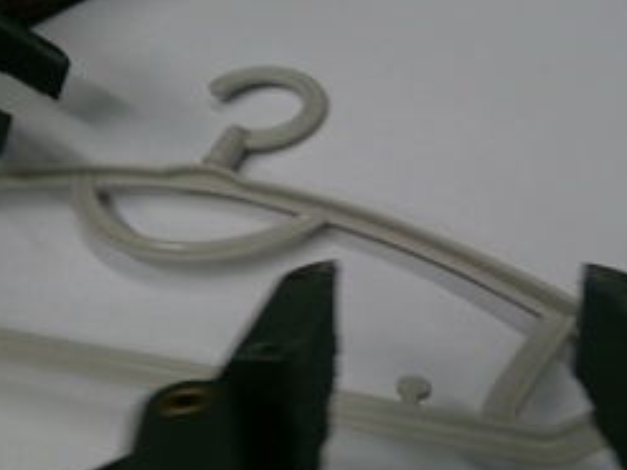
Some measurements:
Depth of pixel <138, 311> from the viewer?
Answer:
8.9 inches
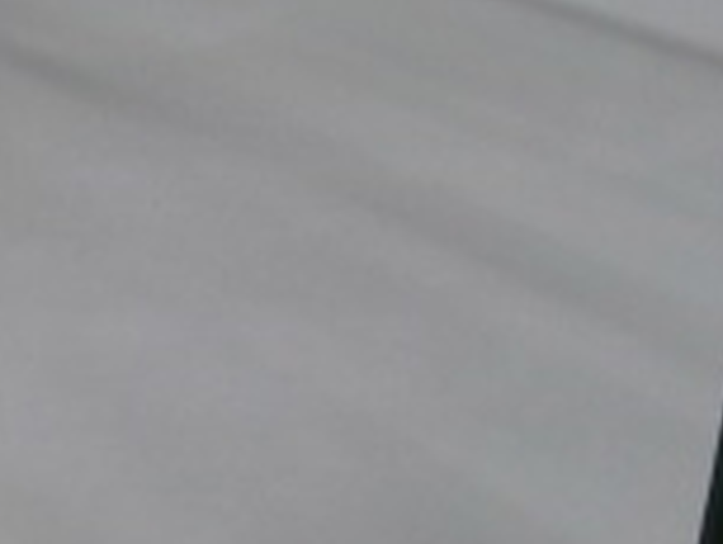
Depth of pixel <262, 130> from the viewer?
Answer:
11.8 inches
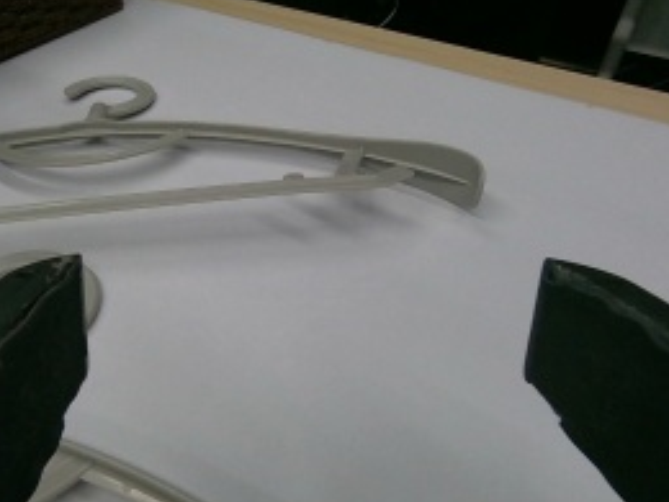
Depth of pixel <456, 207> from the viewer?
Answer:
12.1 inches
